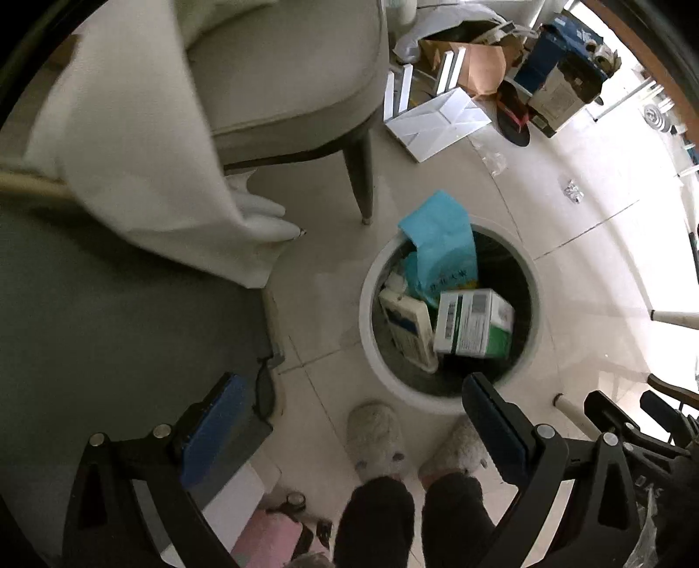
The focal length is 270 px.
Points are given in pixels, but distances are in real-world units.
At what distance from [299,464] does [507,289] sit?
2.098ft

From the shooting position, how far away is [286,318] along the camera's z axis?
0.59 metres

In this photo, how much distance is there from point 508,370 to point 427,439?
14.16 inches

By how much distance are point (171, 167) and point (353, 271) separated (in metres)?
0.45

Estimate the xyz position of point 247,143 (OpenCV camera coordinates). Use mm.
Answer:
(-72, -107, 155)

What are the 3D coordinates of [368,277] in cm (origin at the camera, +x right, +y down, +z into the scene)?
(2.0, -2.2, 30.9)

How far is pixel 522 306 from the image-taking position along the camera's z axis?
1.062 ft

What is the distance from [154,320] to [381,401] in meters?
0.49

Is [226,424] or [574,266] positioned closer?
[226,424]

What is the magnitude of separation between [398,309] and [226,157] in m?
0.27

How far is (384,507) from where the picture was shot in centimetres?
37.9

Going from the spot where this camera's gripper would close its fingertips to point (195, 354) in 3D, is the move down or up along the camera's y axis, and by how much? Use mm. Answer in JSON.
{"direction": "down", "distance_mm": 49}

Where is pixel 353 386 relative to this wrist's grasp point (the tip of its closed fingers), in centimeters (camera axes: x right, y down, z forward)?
(0.4, 16.8, 45.4)

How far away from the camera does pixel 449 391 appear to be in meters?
0.34

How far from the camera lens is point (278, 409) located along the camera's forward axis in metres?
0.58

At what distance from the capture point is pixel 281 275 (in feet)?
1.94

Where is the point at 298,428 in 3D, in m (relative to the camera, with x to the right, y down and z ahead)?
(-0.132, 0.328, 0.602)

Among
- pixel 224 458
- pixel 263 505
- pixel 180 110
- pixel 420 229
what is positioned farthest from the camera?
pixel 263 505

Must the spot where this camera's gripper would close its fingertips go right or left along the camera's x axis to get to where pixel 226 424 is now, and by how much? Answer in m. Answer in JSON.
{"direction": "left", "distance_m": 0.050}

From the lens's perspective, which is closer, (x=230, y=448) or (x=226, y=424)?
(x=226, y=424)

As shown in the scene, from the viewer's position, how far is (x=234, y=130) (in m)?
0.14

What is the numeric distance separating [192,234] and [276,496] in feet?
2.40

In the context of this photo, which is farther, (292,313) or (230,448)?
(292,313)

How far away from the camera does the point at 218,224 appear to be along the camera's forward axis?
21.8 cm

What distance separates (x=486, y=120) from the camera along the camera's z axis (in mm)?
517

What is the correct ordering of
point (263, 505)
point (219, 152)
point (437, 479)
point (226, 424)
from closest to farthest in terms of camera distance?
1. point (226, 424)
2. point (219, 152)
3. point (437, 479)
4. point (263, 505)

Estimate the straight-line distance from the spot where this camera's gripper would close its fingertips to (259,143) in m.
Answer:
0.16
